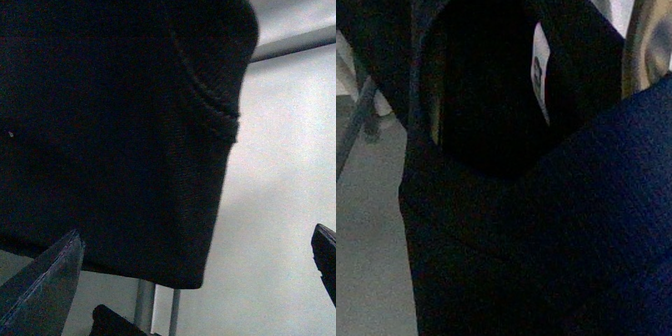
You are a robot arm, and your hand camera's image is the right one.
viewer distance to pixel (622, 169): 6cm
lens-to-pixel (612, 335) distance: 6cm
pixel (572, 293) / pixel (657, 94) distance: 3cm
spatial distance pixel (613, 131) to pixel (645, 293): 2cm
pixel (612, 335) distance from pixel (627, 131): 3cm
pixel (613, 131) z distance from camera: 6cm
